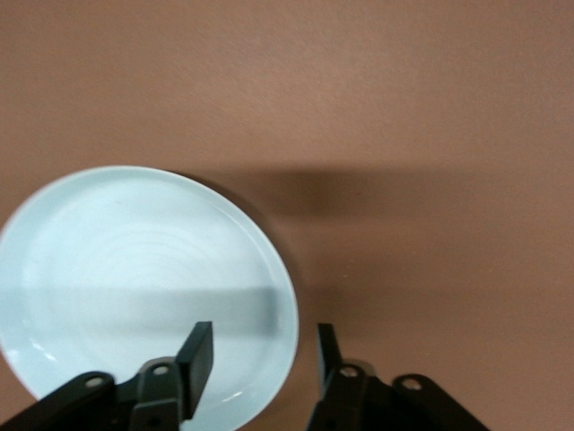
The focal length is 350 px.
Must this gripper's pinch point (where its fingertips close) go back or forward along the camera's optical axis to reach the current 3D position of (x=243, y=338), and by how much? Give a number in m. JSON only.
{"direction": "forward", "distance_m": 0.056}

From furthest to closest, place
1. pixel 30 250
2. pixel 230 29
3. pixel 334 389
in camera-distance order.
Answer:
pixel 30 250 > pixel 230 29 > pixel 334 389

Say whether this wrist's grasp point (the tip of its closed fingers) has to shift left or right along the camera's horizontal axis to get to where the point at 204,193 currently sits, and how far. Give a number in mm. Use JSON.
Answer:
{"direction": "left", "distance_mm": 37}

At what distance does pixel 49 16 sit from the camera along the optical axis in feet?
0.611

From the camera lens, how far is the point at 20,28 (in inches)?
7.40

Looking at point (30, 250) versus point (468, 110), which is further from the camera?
point (30, 250)

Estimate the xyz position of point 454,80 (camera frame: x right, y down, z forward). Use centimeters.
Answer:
(8.9, -7.3, 18.5)

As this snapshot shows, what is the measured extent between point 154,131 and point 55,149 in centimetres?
6.2

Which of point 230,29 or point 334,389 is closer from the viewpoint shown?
point 334,389

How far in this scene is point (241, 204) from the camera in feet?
0.672

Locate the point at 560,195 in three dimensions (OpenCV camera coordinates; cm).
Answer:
(15.5, -1.2, 19.6)

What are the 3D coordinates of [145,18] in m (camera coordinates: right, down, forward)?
(-0.077, -0.106, 0.184)

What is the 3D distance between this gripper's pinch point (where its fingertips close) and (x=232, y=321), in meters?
0.060

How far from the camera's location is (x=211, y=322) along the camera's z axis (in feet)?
0.568

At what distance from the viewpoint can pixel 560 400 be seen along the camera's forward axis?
0.225 metres

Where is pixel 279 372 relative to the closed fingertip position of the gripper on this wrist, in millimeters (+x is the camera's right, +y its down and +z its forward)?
(5, 36, 50)

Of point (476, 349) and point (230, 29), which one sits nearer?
point (230, 29)

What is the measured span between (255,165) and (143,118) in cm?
6.9

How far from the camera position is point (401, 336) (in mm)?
220

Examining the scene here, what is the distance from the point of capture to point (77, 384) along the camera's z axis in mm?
107

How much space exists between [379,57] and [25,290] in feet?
0.829

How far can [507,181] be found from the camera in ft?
0.642

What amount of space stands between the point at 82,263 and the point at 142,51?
0.430ft

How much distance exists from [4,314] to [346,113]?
0.789ft

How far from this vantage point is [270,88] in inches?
7.47

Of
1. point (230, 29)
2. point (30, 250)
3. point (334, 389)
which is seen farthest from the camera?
point (30, 250)

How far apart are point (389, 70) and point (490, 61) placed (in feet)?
0.173
